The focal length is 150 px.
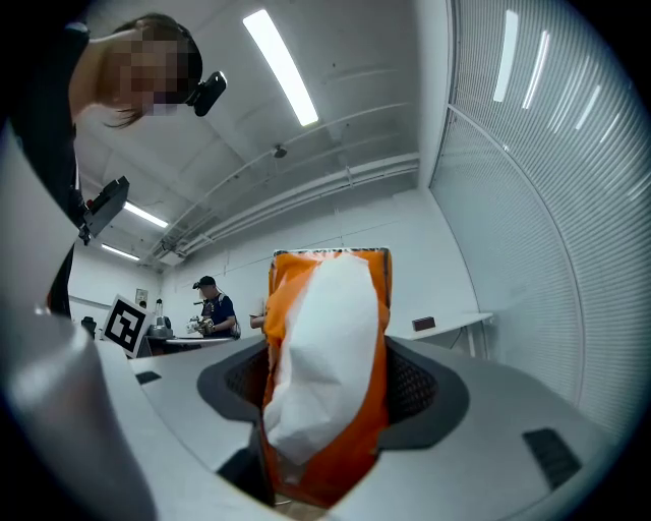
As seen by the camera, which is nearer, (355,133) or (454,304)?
(454,304)

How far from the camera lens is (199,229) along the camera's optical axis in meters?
3.684

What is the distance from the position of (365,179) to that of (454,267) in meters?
1.842

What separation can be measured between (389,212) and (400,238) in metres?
0.511

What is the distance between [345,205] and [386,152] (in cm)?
140.7

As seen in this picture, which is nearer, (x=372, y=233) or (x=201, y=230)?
(x=372, y=233)

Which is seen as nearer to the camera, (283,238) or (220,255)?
(283,238)

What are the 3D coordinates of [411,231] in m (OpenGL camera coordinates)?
(1.280, 0.446, -2.173)

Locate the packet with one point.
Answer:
(327, 365)

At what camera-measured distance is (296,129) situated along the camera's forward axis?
224.5cm

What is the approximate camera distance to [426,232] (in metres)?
2.093

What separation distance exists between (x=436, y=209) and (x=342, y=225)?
1518 millimetres

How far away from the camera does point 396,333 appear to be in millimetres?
1830

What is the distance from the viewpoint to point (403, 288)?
1.980m

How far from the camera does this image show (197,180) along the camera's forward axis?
2.611 meters

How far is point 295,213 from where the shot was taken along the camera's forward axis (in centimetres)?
299.9

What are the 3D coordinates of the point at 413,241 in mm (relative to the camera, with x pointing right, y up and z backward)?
(1277, 282, -2120)

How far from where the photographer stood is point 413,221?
7.233 ft
